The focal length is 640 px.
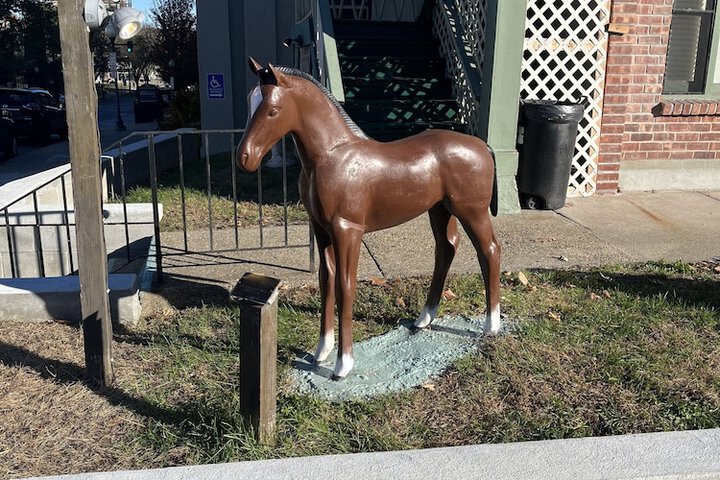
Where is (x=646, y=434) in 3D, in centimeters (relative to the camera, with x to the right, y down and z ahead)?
(124, 84, 277)

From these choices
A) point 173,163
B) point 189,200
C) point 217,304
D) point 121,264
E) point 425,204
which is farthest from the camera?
point 173,163

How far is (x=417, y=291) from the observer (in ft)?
15.4

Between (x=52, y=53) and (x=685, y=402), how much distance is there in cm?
4004

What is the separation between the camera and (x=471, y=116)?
25.1 ft

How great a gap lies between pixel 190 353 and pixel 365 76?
5739mm

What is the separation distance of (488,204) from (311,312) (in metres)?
1.46

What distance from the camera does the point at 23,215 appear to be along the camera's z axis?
598 cm

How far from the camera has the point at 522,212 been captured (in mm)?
7141

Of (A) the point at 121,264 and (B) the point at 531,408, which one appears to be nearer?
(B) the point at 531,408

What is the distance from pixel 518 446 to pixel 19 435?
2.23 m

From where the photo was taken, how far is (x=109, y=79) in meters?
74.4

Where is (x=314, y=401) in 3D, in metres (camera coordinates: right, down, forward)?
(-0.23, 0.81, 3.20)

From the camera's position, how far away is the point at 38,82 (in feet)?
147

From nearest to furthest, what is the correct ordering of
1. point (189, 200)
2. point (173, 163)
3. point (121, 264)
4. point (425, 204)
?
point (425, 204), point (121, 264), point (189, 200), point (173, 163)

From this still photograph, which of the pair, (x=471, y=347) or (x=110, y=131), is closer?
(x=471, y=347)

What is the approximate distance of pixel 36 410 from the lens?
10.3 ft

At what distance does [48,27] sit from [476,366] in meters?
34.5

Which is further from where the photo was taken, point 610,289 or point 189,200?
point 189,200

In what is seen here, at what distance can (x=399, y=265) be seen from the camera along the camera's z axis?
5.36 m

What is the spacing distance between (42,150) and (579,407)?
18409mm

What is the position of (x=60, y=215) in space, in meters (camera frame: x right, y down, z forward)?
(-2.86, -0.23, 6.12)

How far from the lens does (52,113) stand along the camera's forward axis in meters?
20.1
